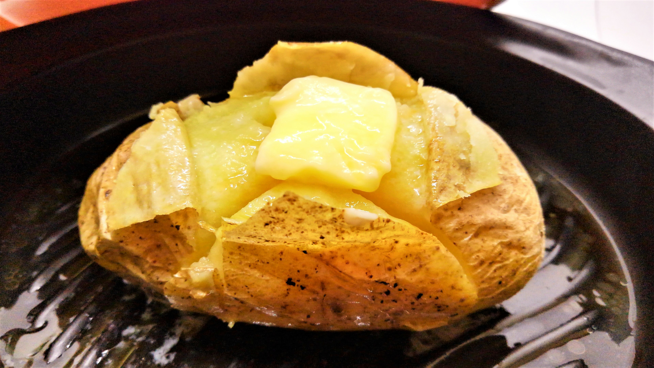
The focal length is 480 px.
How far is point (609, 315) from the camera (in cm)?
12.1
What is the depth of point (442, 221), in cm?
11.5
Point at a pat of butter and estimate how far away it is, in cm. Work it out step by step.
Location: (330, 133)
Opposite edges: (262, 141), (394, 129)
Size in the image = sqrt((394 - 262)^2 + (141 - 129)^2) = 133 px
True size ≈ 3.1 cm
Depth = focal length * true size / size in the image = 480 * 3.1 / 133 = 11.2 cm
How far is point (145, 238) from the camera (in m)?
0.117
